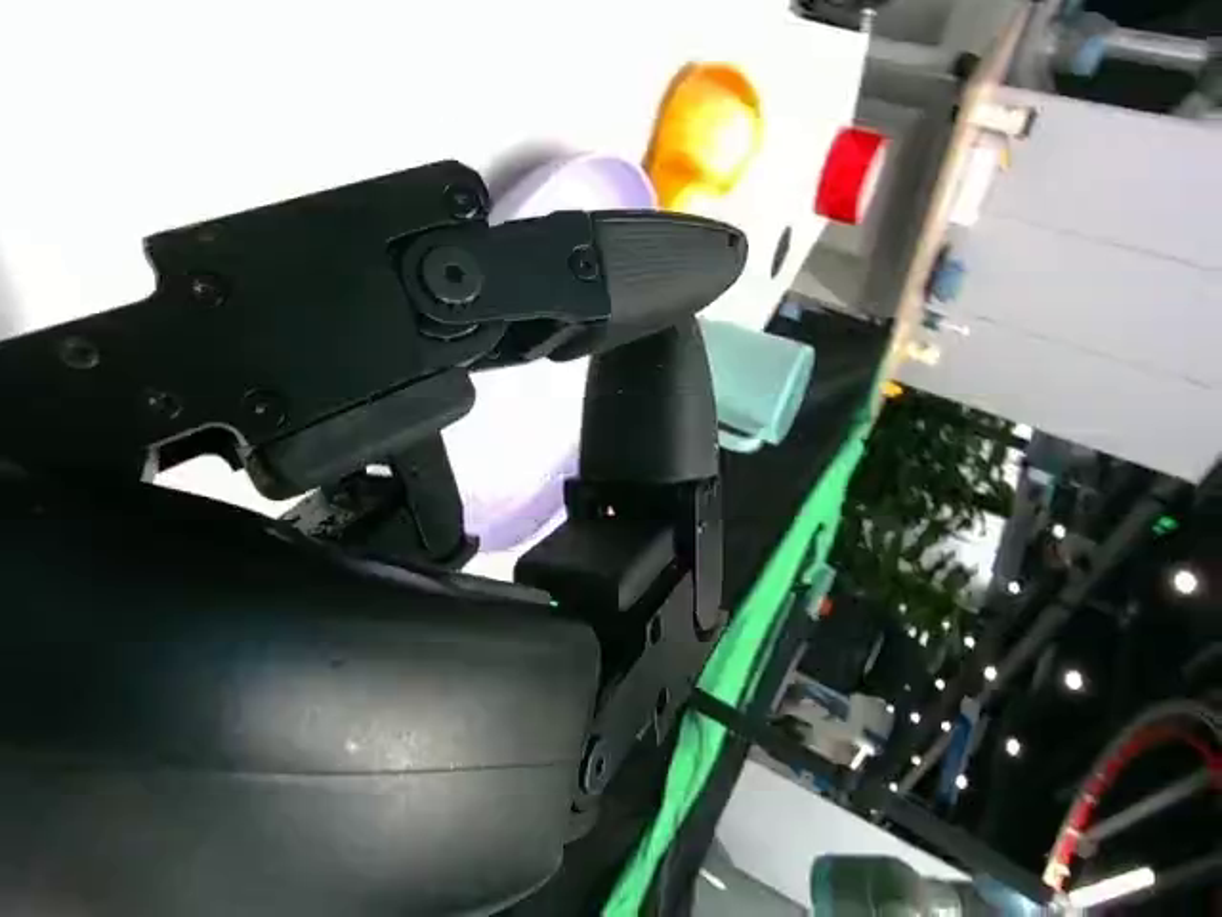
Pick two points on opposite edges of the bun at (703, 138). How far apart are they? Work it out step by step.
True size ≈ 6.0 cm
Endpoints: (656, 124), (756, 154)
Apparent size = √((756 - 656)² + (154 - 124)²) = 104 px
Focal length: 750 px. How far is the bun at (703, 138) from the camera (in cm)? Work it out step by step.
Distance from the camera = focal length × true size / apparent size = 750 × 6.0 / 104 = 43.3 cm
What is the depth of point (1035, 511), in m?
4.541
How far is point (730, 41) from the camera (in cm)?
45.2
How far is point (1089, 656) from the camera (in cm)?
456.4
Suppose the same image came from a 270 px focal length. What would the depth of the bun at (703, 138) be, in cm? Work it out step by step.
Distance from the camera = focal length × true size / apparent size = 270 × 6.0 / 104 = 15.6 cm
